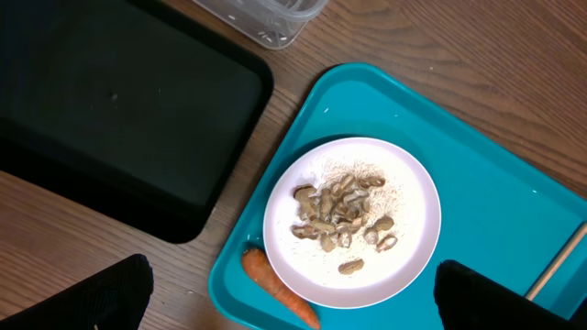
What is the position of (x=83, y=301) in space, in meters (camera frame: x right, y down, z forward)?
(-0.047, 0.030, 0.066)

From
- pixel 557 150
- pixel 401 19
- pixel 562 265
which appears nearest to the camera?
pixel 401 19

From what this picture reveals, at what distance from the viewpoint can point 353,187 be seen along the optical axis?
0.303 m

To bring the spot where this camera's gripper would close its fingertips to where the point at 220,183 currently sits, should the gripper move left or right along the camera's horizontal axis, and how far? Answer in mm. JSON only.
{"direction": "left", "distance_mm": 74}

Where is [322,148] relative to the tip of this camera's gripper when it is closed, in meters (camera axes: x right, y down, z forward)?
(0.028, -0.051, 0.195)

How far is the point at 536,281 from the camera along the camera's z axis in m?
0.364

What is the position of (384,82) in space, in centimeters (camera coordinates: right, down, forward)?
(8.8, -8.1, 28.9)

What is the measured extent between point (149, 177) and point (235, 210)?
9.1 centimetres

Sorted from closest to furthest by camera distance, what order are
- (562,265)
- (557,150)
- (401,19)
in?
1. (401,19)
2. (557,150)
3. (562,265)

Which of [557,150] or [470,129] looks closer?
[470,129]

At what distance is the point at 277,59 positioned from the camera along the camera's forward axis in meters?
0.291

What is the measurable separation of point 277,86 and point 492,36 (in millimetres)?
229

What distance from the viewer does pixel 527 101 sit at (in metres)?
0.322

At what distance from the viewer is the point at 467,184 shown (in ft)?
1.082

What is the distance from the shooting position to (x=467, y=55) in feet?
1.007

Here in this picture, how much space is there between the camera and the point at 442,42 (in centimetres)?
30.2

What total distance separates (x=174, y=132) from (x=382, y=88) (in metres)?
0.210

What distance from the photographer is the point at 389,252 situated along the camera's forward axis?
330 millimetres

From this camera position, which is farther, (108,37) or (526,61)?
(526,61)

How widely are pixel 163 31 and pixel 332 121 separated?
0.181 m

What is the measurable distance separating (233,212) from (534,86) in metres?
0.351

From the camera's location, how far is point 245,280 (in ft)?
1.073

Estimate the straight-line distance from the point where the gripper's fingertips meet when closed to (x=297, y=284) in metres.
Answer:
0.238

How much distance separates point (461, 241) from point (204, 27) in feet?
1.172

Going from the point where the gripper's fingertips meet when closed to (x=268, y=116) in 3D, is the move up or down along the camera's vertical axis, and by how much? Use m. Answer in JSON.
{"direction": "up", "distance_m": 0.083}

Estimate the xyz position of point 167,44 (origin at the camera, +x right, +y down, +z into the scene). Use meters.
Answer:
(-0.119, -0.114, 0.277)

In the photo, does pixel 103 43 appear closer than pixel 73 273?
Yes
